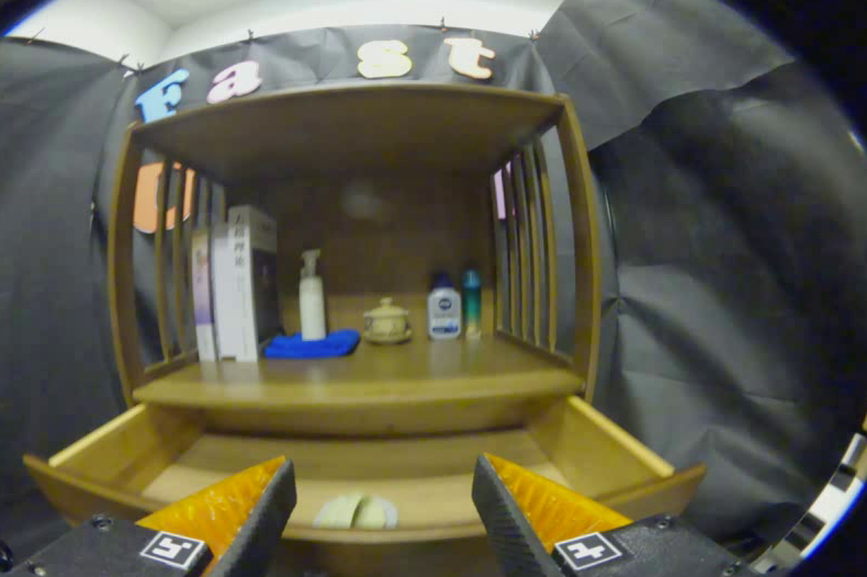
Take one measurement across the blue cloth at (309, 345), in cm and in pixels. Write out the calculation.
Actual size ≈ 15.6 cm
Edges: (264, 350), (358, 341)
Size in the image = √((358 - 264)² + (350 - 341)²) = 94 px
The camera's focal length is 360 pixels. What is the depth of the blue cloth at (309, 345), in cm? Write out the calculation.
Depth = focal length × actual size / size in the image = 360 × 15.6 / 94 = 59.7 cm
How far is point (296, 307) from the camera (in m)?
0.688
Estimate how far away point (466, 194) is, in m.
0.662
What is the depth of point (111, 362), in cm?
101.3
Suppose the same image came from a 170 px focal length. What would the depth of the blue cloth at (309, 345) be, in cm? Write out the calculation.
Depth = focal length × actual size / size in the image = 170 × 15.6 / 94 = 28.2 cm
